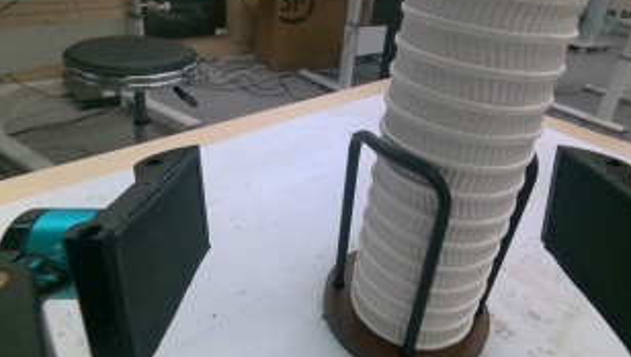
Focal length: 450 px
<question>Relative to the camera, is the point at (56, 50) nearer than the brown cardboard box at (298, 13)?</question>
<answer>yes</answer>
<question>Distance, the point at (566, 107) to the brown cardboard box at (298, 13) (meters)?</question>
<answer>1.698 meters</answer>
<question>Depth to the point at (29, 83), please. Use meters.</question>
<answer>2.224 meters</answer>
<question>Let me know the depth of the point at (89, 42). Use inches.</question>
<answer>45.4 inches</answer>
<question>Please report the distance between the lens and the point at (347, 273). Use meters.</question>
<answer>0.300 meters</answer>
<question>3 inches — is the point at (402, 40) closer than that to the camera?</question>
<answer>no</answer>
